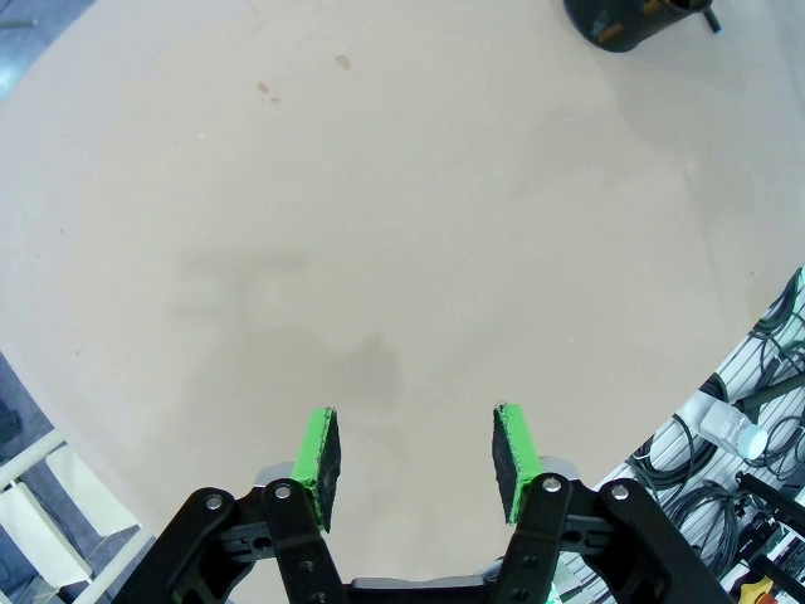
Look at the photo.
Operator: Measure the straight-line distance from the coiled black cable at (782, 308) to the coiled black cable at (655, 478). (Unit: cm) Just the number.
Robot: 33.4
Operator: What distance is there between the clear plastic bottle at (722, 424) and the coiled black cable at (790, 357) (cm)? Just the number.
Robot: 25.4
